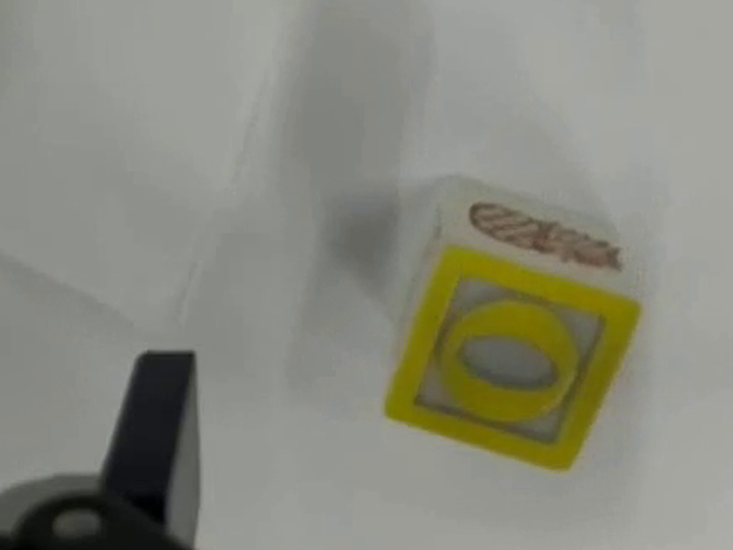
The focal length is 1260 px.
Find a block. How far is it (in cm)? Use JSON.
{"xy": [523, 316], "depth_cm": 18.1}
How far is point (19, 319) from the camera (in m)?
0.222
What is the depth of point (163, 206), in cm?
19.1
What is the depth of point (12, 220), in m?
0.200
